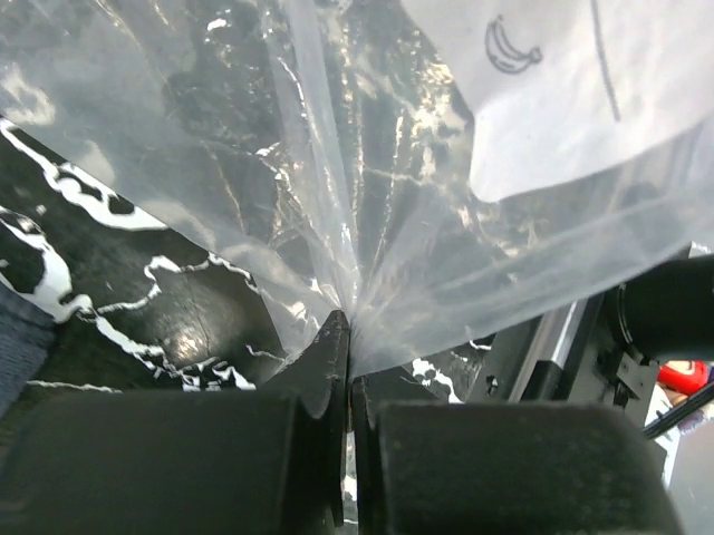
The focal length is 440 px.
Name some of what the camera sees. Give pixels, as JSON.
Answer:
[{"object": "white label", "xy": [579, 90]}]

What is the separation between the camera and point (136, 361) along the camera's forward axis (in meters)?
0.162

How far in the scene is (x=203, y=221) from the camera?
182 mm

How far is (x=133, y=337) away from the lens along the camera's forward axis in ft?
0.535

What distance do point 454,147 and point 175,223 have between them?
158mm

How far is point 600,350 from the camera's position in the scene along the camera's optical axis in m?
0.265

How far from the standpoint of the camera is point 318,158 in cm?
21.2

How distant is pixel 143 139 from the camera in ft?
0.580

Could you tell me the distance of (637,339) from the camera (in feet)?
0.876

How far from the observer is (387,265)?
0.728 ft

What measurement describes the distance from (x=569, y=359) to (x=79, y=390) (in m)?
0.251

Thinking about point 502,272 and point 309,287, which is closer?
point 309,287

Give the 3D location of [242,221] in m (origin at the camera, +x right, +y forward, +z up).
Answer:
(-0.051, 0.190, 0.022)

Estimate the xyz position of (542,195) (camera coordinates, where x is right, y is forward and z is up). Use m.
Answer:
(0.116, 0.274, 0.048)

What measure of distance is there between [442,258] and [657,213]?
0.638 ft

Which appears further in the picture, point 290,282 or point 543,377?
point 543,377

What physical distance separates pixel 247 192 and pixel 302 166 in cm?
3.1
